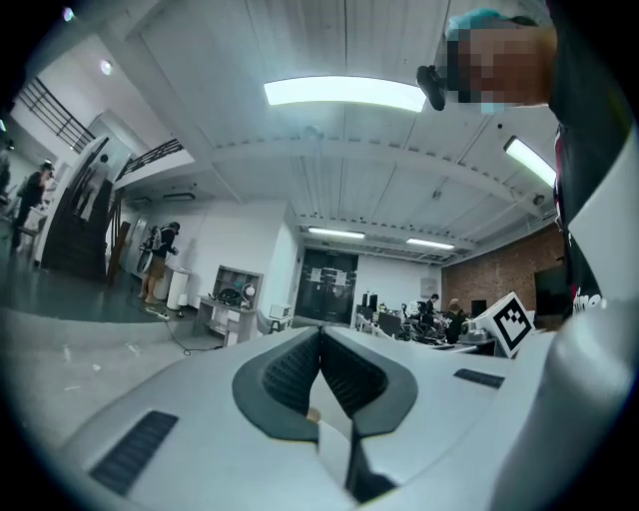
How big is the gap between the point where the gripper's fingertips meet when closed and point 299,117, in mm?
2156

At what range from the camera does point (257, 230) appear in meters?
2.996

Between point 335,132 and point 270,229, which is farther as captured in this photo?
point 270,229

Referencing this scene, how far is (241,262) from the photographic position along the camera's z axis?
281.1cm

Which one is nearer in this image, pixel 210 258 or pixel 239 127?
pixel 239 127

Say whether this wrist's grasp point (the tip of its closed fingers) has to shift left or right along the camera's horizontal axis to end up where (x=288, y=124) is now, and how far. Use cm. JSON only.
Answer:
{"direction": "left", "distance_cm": 41.2}

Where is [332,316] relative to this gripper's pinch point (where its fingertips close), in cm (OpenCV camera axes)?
(42.4, 211.5, 495.3)

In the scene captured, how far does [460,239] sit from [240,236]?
19.025ft

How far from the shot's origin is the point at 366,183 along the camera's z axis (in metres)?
2.402

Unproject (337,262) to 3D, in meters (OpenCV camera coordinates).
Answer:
(0.637, 0.298, 5.517)

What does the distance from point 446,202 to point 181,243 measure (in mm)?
6091

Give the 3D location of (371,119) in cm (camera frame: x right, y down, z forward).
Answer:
(58.1, -153.9, 132.9)

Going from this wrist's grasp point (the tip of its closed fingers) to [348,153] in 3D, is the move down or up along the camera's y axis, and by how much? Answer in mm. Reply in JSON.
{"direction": "up", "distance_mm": 1336}

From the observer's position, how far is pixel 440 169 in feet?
5.129

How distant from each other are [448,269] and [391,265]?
2.303 m

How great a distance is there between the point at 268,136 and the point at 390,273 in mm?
5422

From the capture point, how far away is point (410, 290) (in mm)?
5083

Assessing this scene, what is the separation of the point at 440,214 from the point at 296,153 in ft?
10.168

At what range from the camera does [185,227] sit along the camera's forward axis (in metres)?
3.223

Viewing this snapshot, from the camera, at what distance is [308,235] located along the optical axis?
4.910m

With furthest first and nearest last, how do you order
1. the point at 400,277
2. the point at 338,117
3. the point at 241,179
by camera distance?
the point at 400,277
the point at 241,179
the point at 338,117

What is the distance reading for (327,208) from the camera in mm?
3373

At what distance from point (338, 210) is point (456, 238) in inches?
139.43

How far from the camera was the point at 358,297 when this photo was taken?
16.922 feet

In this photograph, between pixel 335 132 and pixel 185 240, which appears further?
pixel 185 240

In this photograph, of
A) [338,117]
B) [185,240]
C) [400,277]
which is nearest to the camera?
[338,117]

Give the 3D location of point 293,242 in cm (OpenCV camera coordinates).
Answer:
(-73.1, -34.2, 397.7)
